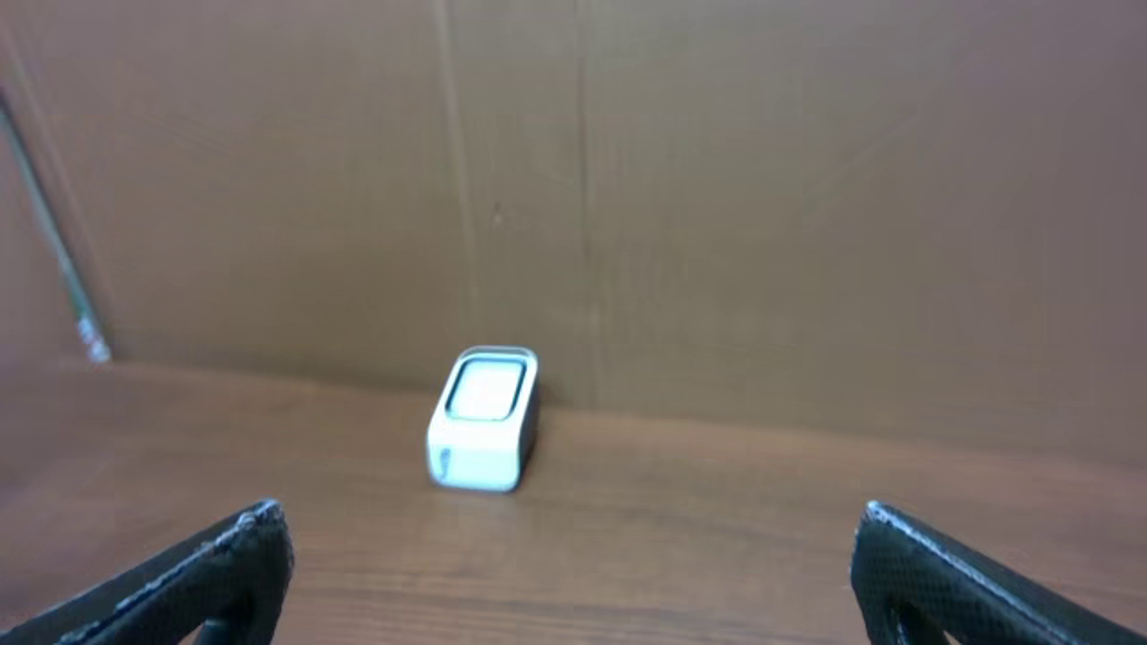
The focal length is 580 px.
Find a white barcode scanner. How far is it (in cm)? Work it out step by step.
Location: (484, 423)
Edges: (475, 489), (490, 347)
Apparent size = √((490 − 475)² + (489 − 347)²) = 143 px
Real size ≈ 14.8 cm
Distance = focal length × real size / apparent size = 580 × 14.8 / 143 = 60.0 cm
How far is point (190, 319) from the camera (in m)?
0.86
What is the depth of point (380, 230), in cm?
69.1
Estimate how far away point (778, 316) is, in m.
0.58
